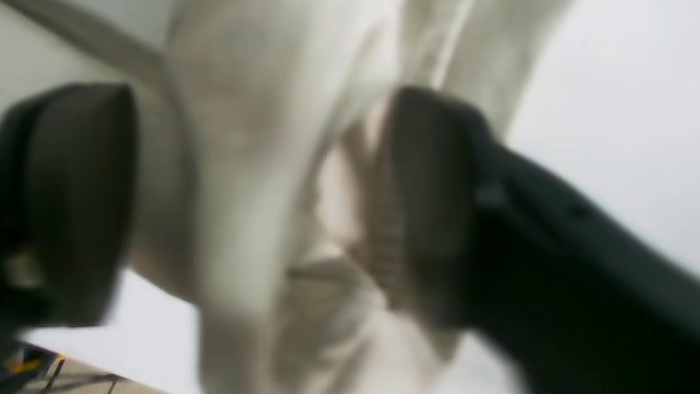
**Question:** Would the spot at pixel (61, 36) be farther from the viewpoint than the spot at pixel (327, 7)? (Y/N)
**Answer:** Y

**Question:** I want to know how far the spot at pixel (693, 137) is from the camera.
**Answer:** 13.1 centimeters

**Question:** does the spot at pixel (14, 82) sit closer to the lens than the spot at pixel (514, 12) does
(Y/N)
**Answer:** N

